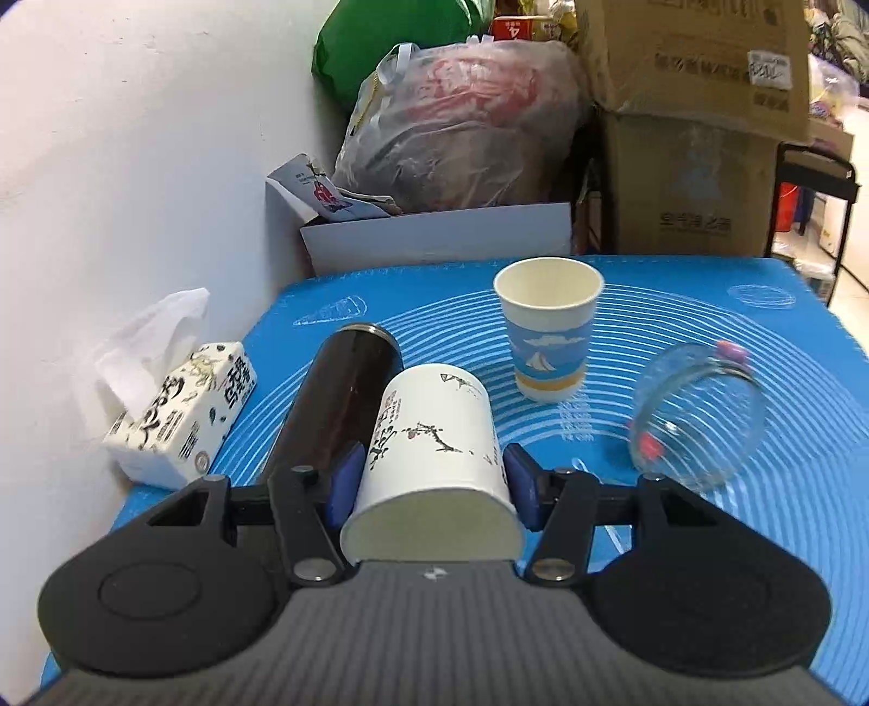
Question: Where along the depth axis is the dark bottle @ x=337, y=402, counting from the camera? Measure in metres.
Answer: It's roughly 0.231m from the lens.

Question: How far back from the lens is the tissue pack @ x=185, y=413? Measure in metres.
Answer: The depth is 0.256m.

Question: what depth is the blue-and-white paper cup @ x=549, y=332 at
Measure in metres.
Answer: 0.240m.

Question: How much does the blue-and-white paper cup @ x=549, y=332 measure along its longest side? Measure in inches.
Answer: around 3.9in

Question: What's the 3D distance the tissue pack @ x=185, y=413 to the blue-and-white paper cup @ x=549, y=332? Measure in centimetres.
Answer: Around 26.1cm.

